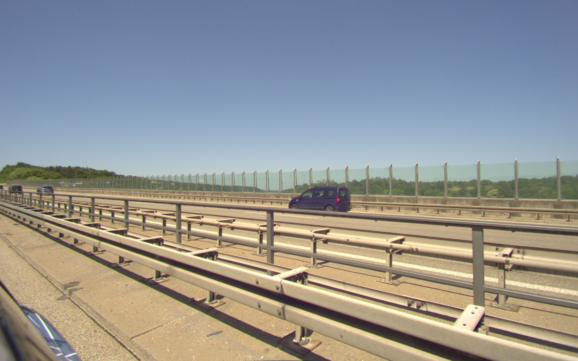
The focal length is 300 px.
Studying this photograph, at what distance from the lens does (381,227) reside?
1244 centimetres

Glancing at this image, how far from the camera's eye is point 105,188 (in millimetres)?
66099

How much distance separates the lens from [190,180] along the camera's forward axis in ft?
143

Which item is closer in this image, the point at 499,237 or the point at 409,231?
the point at 499,237

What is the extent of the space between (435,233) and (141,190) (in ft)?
176

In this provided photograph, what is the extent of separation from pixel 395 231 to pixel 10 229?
13.1m

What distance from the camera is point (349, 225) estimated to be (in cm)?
1306

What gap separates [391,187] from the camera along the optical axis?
23.9 metres

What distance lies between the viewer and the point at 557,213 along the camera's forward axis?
16.4 metres

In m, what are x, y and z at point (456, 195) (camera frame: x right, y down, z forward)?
(12.01, 1.10, 21.02)

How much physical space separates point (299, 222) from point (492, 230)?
7894mm

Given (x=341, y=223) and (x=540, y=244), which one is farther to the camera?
(x=341, y=223)

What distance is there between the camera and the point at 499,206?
1814cm

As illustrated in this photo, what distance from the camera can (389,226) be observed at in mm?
13290

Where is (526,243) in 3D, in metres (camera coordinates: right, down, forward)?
(7.12, 1.83, 8.83)

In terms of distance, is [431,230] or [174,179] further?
[174,179]

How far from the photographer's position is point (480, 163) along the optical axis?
20032 mm

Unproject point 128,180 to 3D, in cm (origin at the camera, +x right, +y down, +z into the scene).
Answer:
(-3040, 15, 5839)

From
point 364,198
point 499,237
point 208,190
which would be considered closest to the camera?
point 499,237

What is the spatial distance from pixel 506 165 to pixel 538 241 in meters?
12.2

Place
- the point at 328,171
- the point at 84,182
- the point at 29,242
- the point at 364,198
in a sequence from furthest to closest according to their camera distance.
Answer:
1. the point at 84,182
2. the point at 328,171
3. the point at 364,198
4. the point at 29,242

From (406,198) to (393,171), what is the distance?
7.36 ft

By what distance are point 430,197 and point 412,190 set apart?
1309mm
